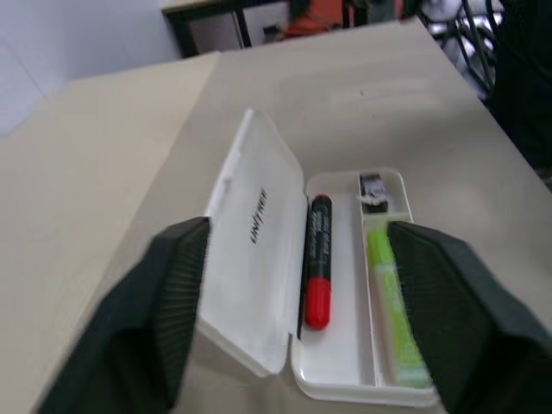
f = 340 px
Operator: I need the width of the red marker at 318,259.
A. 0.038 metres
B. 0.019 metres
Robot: B.
